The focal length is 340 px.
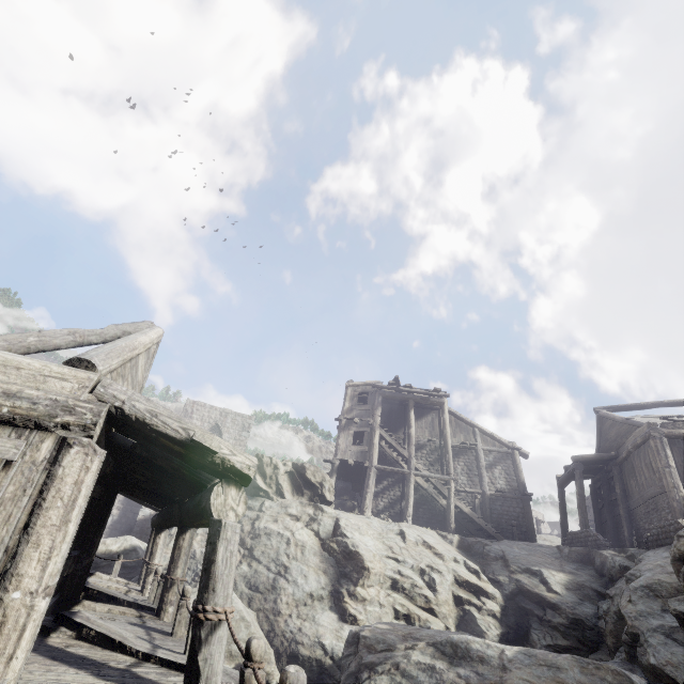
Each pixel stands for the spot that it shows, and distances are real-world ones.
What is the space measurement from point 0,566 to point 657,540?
59.3 feet

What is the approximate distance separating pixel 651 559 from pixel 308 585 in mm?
11367

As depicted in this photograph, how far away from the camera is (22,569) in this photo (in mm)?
3408

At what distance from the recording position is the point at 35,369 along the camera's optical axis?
433 centimetres

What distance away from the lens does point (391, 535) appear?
15.1 m

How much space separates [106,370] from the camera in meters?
5.00

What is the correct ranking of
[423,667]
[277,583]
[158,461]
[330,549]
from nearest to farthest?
[158,461] < [423,667] < [277,583] < [330,549]

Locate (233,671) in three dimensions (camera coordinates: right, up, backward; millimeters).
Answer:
(-1522, -4624, -4797)

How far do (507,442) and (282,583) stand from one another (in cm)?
1764

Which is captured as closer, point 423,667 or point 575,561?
point 423,667

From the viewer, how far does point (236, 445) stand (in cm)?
2967

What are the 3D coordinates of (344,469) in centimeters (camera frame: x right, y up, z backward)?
(18, -861, -2306)

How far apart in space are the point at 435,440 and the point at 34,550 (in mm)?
22822

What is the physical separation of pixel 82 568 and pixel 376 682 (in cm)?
624

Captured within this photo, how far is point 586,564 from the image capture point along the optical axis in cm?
1462

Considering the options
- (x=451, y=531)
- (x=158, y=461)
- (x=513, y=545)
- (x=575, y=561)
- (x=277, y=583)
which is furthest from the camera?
(x=451, y=531)

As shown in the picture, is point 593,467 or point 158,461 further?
point 593,467

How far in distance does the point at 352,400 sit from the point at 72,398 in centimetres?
2003

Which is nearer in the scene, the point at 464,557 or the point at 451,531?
the point at 464,557

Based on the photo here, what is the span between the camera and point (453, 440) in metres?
23.9

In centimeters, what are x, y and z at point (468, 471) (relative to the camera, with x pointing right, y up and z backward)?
(838, -860, -2264)

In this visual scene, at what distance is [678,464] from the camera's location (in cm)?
1530

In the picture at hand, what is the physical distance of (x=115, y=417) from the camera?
4598 millimetres
